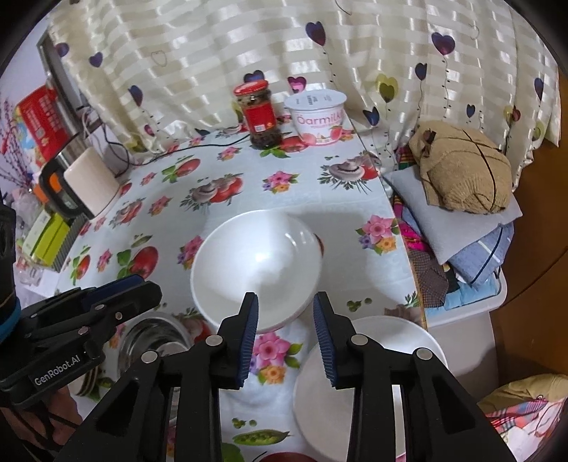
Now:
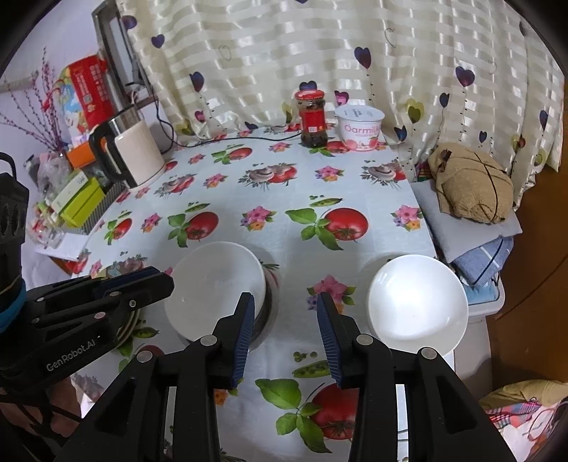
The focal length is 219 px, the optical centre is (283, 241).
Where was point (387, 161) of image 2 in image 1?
[354, 154]
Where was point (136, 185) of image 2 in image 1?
[94, 216]
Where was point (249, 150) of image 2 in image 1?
[197, 162]
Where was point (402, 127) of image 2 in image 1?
[372, 109]
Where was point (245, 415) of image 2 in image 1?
out of view
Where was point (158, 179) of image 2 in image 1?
[113, 206]
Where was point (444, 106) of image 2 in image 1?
[421, 78]
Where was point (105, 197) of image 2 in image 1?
[69, 231]
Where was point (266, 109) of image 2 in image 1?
[214, 111]
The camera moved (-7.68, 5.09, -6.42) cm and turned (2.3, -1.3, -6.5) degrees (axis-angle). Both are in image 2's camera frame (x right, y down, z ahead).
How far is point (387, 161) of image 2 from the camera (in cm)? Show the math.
In image 1: (354, 154)
Lens distortion: too large to triangulate
Depth ~ 40.5 cm
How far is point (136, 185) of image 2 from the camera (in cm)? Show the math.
In image 1: (94, 216)
Lens distortion: too large to triangulate
Depth ~ 50.2 cm
